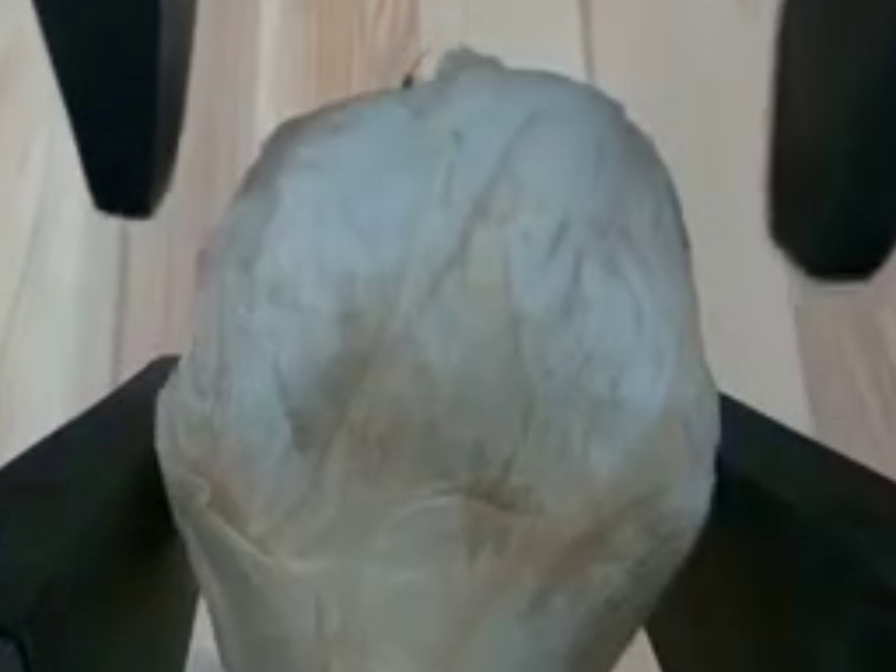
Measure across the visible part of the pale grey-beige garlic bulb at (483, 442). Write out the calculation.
Physical size ≈ 3.8 cm
Edges: (155, 442), (715, 442)
Size in the image = 715 - 155 = 560 px
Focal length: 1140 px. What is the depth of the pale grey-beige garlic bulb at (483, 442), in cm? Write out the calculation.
Distance from the camera = focal length * physical size / size in the image = 1140 * 3.8 / 560 = 7.7 cm
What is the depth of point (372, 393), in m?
0.071
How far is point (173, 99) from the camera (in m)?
0.078
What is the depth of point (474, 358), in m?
0.071
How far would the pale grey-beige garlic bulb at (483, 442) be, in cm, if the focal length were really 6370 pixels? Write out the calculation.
Distance from the camera = focal length * physical size / size in the image = 6370 * 3.8 / 560 = 43.2 cm
